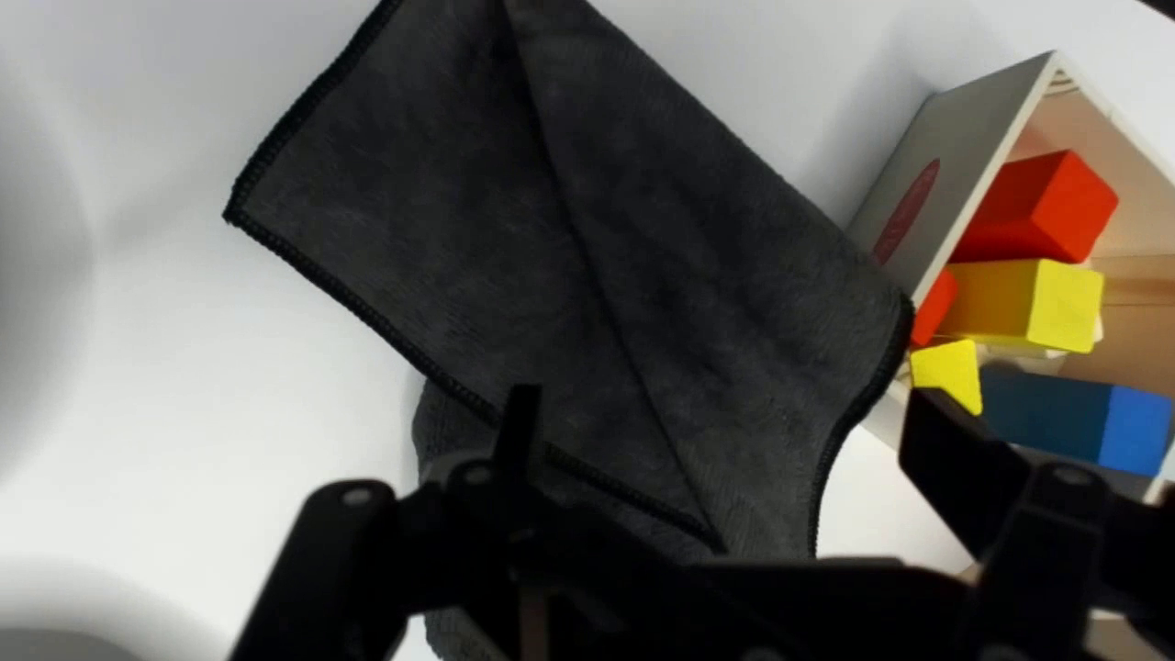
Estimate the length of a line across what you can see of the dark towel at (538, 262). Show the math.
True span ~ 23.9 cm
Opposite edges: (326, 71), (817, 513)
Span in pixels = sqrt((817 - 326)**2 + (513 - 71)**2) = 661 px
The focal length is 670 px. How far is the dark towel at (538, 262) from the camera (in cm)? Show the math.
Distance = focal length * true span / span in pixels = 670 * 23.9 / 661 = 24.2 cm
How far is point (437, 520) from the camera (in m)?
0.11
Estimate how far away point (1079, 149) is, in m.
0.25
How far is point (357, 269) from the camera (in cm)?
22.8
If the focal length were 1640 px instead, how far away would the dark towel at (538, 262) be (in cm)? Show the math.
Distance = focal length * true span / span in pixels = 1640 * 23.9 / 661 = 59.3 cm
